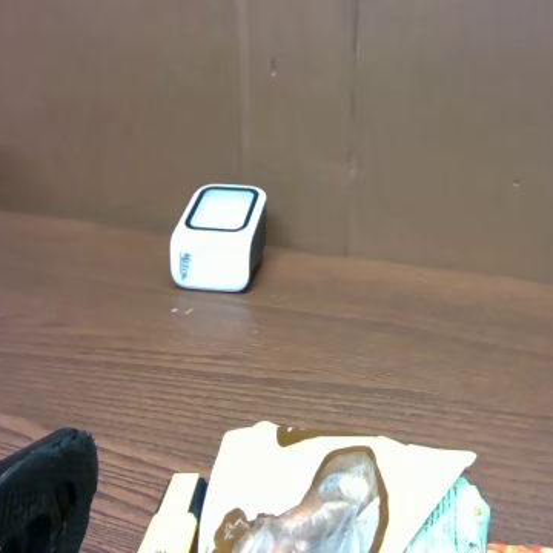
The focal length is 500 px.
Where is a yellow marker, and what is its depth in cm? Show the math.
Position in the image: (185, 506)
Endpoints: (158, 509), (195, 524)
Size in pixels = √((195 - 158)² + (524 - 509)²) = 40 px
Actual size ≈ 2.2 cm
Distance from the camera = focal length · actual size / size in pixels = 500 · 2.2 / 40 = 27.5 cm
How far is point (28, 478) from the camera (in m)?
0.075
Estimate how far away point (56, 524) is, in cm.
8.3
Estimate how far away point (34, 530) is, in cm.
7.9
